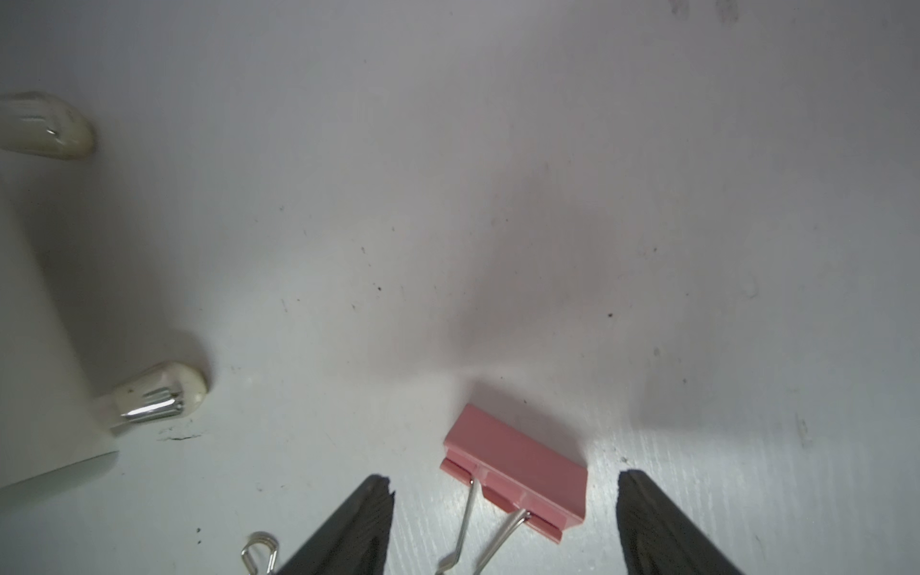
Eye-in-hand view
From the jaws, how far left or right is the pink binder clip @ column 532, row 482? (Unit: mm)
Right: 13mm
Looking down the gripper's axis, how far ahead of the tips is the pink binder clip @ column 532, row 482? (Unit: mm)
~10mm
